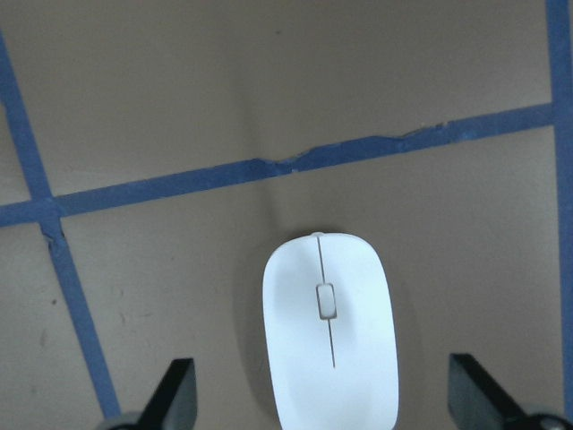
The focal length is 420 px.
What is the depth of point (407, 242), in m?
0.198
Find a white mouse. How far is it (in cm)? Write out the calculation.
Pixel: (327, 306)
Opposite edges: (266, 339), (393, 327)
Apparent span = sqrt((393 - 266)**2 + (339 - 327)**2) = 128 px
True span ~ 5.6 cm
Distance = focal length * true span / apparent span = 420 * 5.6 / 128 = 18.4 cm
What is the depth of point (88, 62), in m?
0.181
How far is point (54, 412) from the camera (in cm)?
22.0
